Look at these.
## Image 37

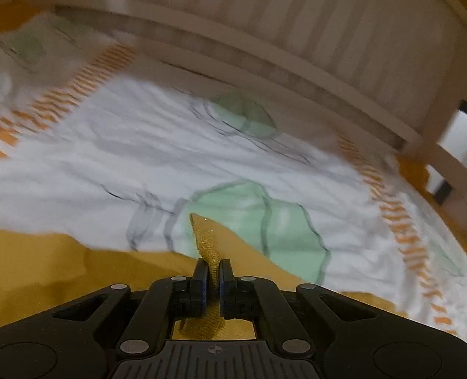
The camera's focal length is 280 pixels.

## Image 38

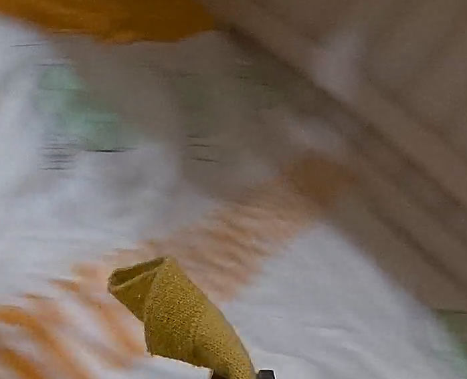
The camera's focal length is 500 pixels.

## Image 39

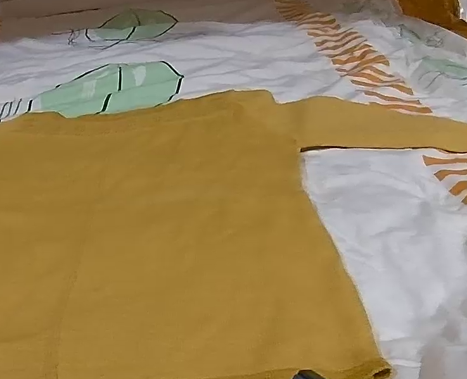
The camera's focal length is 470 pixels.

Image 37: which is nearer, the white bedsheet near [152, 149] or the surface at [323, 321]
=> The surface at [323, 321].
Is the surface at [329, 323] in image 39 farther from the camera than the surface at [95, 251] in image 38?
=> No.
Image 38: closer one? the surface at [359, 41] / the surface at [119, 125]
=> The surface at [119, 125].
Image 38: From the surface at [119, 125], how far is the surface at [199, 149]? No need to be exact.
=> 0.17 metres.
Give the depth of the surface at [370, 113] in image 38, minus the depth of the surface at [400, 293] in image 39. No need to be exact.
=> 0.77 metres.
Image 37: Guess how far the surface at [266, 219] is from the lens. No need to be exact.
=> 0.41 metres.
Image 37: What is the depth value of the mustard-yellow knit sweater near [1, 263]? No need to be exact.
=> 0.18 metres.
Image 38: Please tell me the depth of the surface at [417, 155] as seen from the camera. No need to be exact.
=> 1.07 metres.
